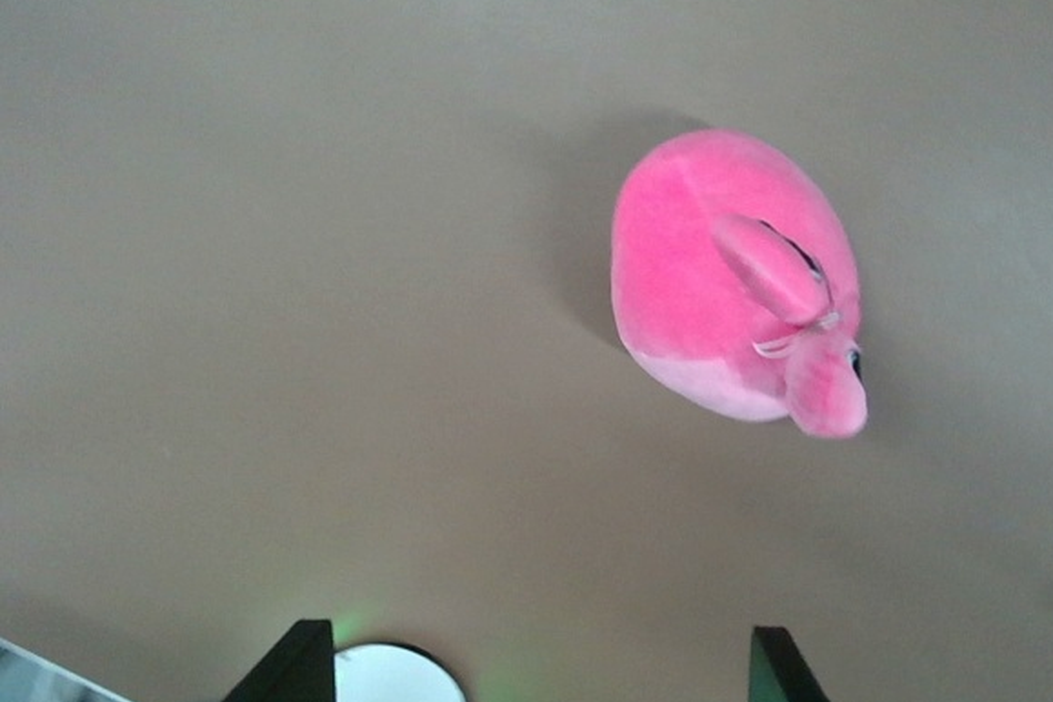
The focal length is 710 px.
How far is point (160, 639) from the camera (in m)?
0.678
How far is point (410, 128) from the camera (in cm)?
47.2
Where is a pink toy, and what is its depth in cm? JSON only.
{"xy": [733, 268], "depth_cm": 34.1}
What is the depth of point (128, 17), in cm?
46.7
